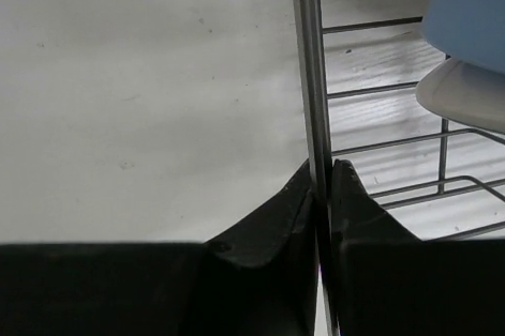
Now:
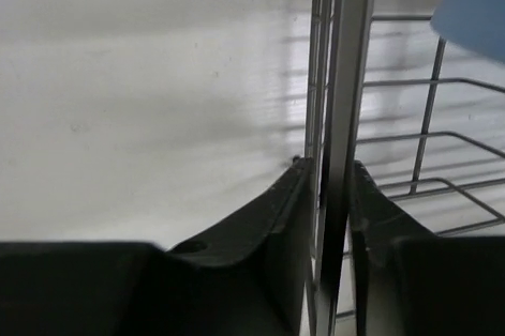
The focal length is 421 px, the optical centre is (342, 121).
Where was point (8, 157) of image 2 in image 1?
[71, 194]
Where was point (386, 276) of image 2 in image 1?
on the gripper
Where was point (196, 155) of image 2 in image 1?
[230, 175]
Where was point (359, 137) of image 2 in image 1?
[384, 141]
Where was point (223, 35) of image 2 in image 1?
[235, 64]
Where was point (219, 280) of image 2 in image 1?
on the gripper
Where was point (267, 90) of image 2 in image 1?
[285, 108]
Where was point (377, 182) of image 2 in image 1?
[411, 181]
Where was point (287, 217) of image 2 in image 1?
on the gripper
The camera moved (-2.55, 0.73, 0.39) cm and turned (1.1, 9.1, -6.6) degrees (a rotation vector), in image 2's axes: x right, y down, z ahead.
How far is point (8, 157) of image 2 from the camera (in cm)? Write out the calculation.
Match in image 1: (71, 194)
Lens distortion: too large to triangulate
Depth by eye ≈ 17.6 cm
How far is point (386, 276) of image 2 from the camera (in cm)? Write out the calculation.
Match in image 1: it moves with the camera, so can't triangulate
Depth by eye ≈ 3.8 cm
